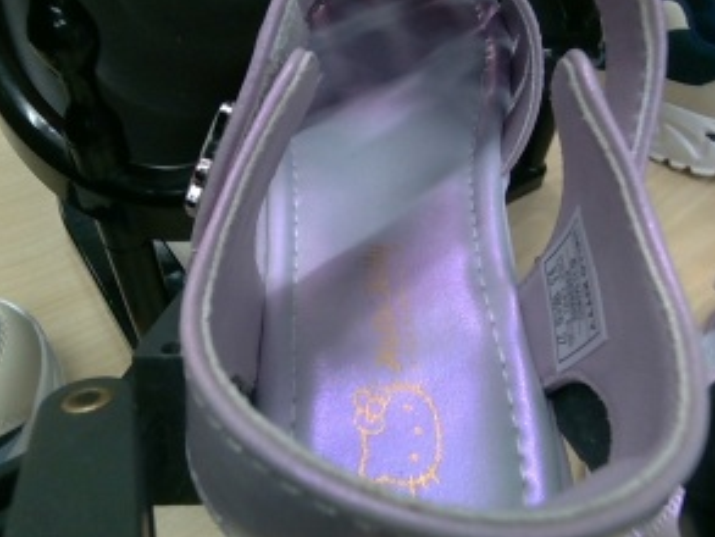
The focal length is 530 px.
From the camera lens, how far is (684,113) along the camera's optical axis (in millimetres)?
363

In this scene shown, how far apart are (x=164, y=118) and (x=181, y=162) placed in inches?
0.80

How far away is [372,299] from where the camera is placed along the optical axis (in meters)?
0.098

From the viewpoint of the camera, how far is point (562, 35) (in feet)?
0.861

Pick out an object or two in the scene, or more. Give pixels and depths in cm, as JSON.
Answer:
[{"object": "sandal", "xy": [411, 338], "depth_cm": 9.5}]

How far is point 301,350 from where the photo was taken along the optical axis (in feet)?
0.305

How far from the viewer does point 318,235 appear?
103mm

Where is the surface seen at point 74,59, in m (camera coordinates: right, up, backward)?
(-0.070, 0.052, -0.128)

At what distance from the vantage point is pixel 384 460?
0.083 meters

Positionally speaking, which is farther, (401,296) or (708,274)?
(708,274)

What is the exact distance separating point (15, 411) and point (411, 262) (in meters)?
0.161

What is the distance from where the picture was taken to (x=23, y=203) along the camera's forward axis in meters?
0.291

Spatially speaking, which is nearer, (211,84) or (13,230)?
(211,84)

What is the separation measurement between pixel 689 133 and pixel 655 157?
25mm

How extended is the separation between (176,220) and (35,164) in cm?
4.6

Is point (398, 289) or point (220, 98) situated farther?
point (220, 98)

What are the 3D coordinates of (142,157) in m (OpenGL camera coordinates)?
(-0.069, 0.035, -0.166)

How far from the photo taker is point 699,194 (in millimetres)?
356
